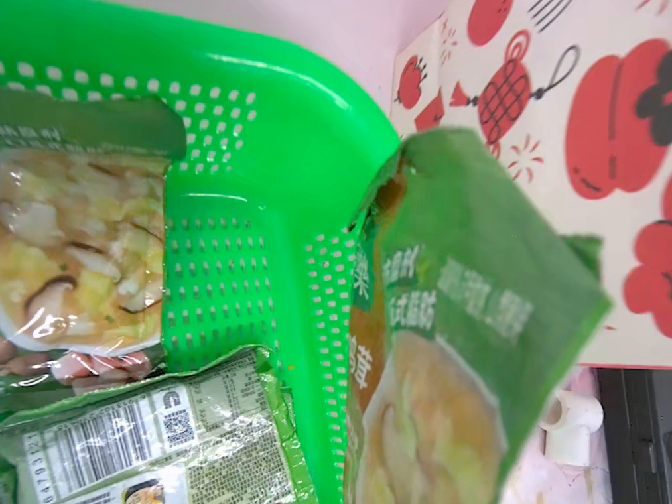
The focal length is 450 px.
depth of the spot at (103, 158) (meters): 0.216
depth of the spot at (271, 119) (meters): 0.219
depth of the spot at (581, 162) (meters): 0.168
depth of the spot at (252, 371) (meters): 0.247
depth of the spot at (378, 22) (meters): 0.345
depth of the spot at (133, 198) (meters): 0.222
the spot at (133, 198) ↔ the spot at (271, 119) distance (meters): 0.068
